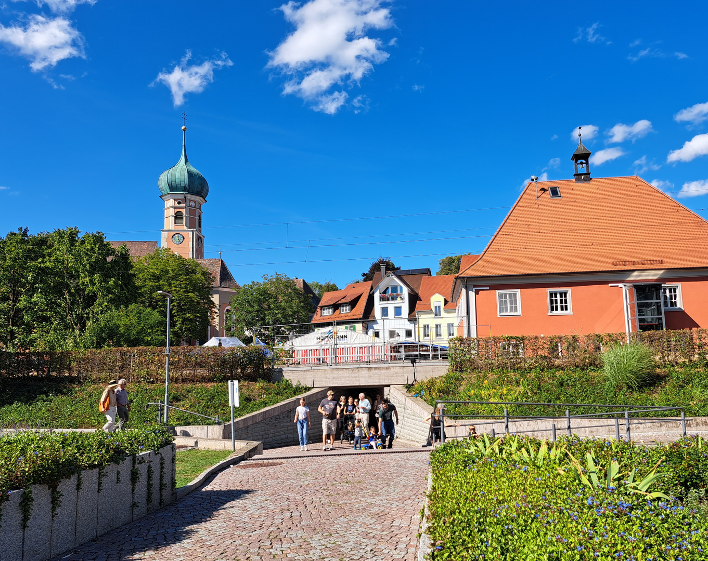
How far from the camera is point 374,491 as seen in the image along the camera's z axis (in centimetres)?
1026

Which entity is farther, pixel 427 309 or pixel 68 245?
pixel 427 309

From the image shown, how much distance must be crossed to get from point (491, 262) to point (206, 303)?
35.5 m

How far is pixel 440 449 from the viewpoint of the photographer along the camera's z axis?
9.50m

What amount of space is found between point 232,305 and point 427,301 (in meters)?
22.1

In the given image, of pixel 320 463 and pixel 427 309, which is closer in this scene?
pixel 320 463

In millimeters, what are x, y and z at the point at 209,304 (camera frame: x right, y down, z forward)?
(-15053, 2518, 58750)

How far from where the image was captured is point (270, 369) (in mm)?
28797

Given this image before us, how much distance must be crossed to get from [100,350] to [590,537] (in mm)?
28351

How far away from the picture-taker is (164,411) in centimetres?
2459

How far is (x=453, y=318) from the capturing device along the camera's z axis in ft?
192

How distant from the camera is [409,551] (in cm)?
665

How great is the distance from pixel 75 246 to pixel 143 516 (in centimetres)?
3461

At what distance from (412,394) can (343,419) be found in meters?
4.52

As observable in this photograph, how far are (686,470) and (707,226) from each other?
27.3 meters

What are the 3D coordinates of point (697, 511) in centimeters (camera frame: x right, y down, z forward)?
(374, 252, 614)

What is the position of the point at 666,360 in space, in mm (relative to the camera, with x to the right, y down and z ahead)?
(12784, 3286, 23078)

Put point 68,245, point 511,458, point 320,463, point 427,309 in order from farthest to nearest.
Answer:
point 427,309, point 68,245, point 320,463, point 511,458

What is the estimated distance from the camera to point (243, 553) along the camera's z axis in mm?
6762

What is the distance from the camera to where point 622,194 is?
1312 inches

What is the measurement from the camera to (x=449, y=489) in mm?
6508

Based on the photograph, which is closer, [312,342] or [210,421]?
[210,421]

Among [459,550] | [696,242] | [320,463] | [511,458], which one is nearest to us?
[459,550]
